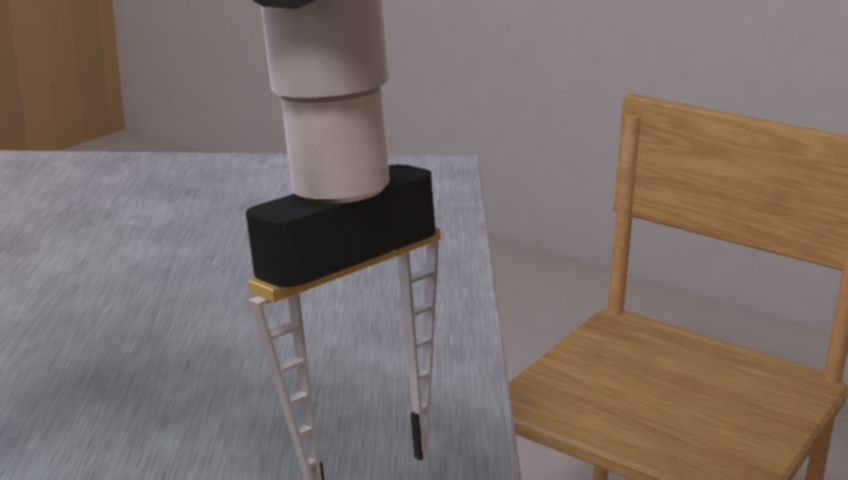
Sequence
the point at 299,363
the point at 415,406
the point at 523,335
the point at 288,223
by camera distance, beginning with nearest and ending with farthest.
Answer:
the point at 288,223, the point at 299,363, the point at 415,406, the point at 523,335

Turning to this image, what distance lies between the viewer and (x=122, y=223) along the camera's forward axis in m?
1.081

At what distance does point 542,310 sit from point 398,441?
2254mm

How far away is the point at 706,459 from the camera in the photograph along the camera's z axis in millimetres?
1580

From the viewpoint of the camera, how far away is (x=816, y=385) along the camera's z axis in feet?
5.792

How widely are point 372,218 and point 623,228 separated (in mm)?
1466

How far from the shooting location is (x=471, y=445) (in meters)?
0.749

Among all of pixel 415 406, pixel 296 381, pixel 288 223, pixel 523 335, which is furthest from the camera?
pixel 523 335

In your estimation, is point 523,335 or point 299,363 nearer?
point 299,363

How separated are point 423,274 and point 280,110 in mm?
3326

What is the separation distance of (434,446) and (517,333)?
213.2cm

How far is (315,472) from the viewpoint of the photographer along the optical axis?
511 millimetres

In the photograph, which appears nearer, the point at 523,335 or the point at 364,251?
the point at 364,251

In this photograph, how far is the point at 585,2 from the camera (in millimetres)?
2998

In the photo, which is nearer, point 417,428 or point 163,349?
point 417,428

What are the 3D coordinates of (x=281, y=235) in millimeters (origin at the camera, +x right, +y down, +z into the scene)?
(-58, -2, 458)

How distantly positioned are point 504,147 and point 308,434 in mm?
2836

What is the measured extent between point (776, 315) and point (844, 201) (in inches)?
53.13

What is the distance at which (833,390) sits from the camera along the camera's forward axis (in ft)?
5.749

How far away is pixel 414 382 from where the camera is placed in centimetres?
54.3

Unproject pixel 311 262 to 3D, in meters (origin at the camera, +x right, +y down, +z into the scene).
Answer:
(-0.046, 0.009, 0.467)

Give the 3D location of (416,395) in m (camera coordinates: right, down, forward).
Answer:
(-0.004, 0.075, 0.544)

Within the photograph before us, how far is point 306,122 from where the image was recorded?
46.1cm
